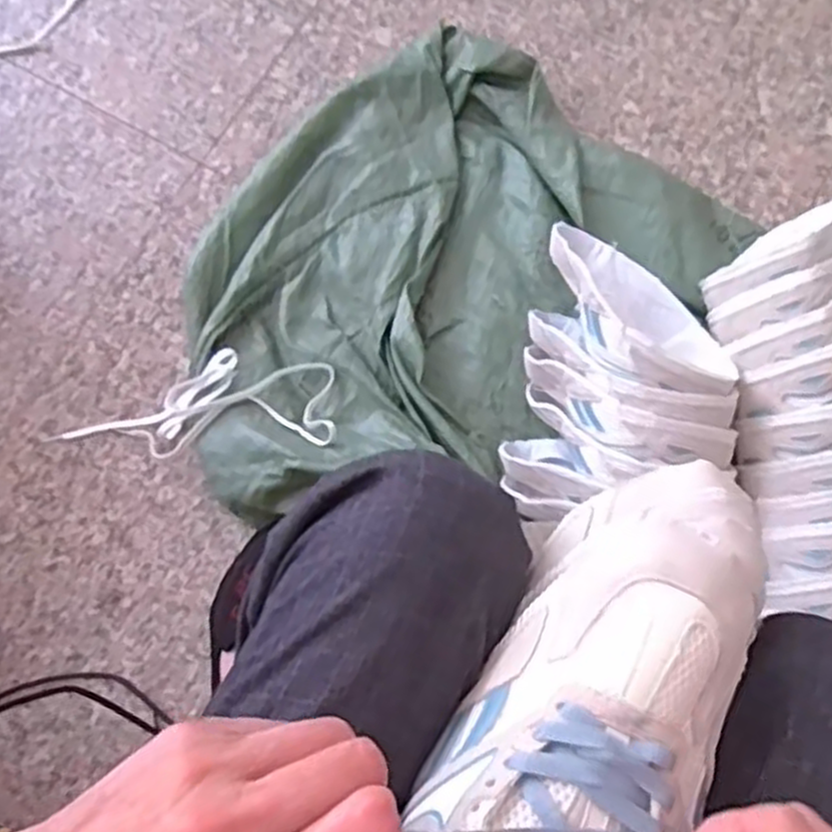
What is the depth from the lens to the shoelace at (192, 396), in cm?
79.0
